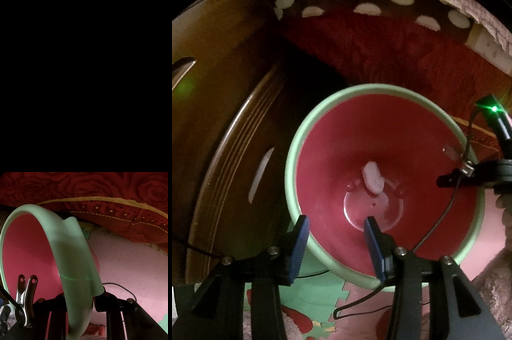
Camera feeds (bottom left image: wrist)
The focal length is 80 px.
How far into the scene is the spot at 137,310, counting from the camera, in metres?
0.050 m
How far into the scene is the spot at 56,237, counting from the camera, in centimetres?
6.6 cm
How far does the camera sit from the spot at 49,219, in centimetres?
7.0 cm
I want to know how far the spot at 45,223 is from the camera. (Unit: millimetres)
69 mm
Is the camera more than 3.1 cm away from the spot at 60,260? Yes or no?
yes
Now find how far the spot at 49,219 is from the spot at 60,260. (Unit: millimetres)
45 mm
